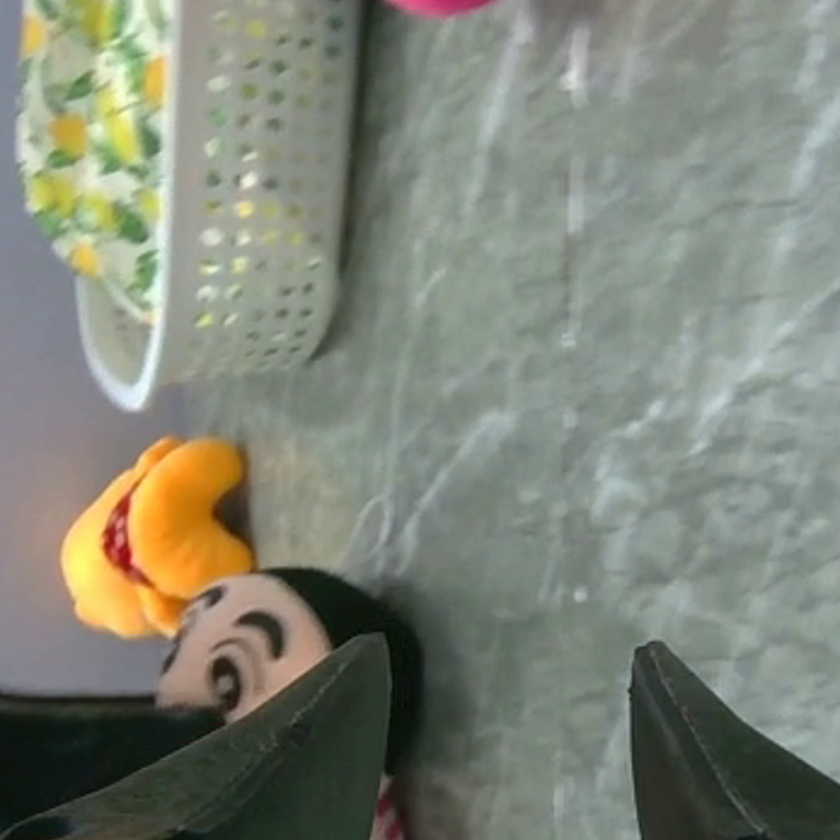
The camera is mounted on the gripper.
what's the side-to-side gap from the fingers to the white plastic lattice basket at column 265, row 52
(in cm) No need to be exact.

Left 11 cm.

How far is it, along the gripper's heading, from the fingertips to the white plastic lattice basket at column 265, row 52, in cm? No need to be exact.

31 cm.

